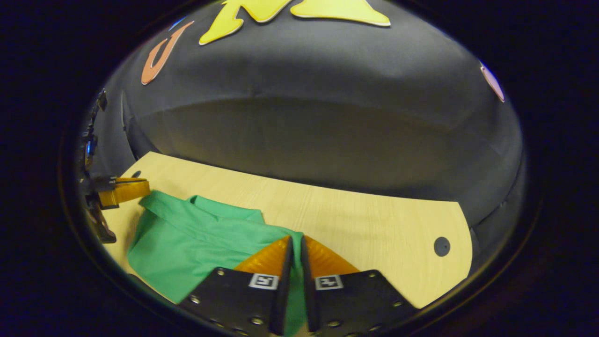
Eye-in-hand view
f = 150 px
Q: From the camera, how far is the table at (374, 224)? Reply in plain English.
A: The camera depth at the table at (374, 224) is 21.0 cm.
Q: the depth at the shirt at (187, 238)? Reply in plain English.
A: In this image, the depth of the shirt at (187, 238) is roughly 16.4 cm.
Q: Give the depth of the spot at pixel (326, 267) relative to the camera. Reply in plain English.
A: Along the camera's viewing axis, the spot at pixel (326, 267) is 8.1 cm out.
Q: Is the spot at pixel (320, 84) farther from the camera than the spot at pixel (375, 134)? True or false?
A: false
